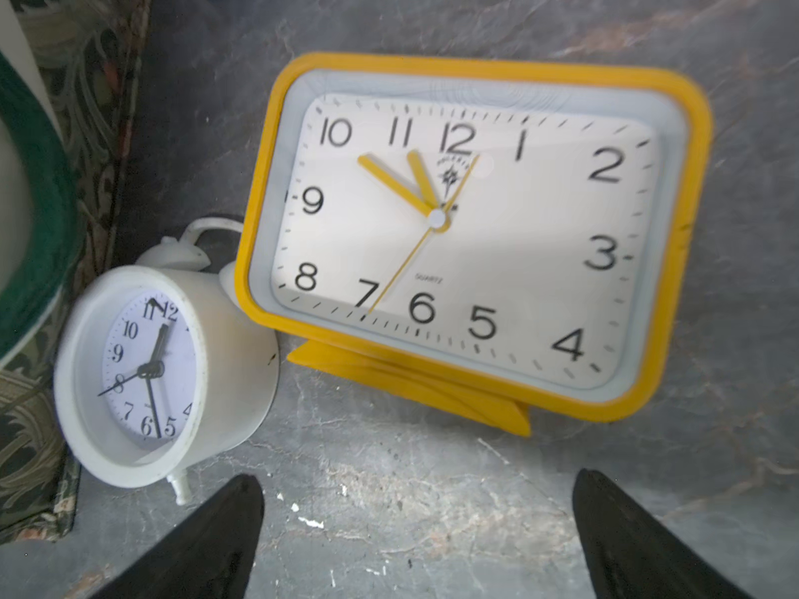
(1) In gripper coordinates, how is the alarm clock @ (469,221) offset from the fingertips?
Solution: right 0.018 m, up 0.057 m and forward 0.058 m
